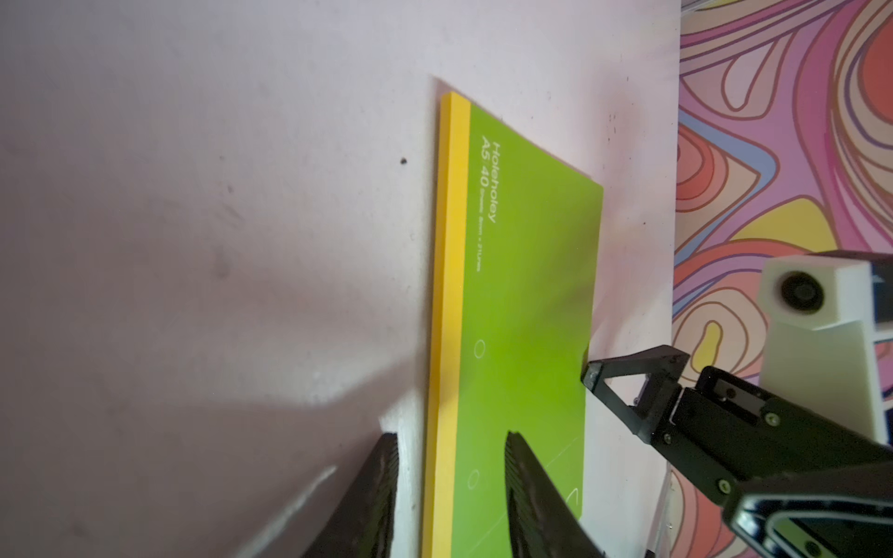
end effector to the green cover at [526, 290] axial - 65 mm
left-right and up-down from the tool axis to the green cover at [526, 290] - Right: 37 mm, up: 16 mm
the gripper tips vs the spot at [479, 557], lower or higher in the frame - Higher
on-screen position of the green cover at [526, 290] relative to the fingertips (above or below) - Above
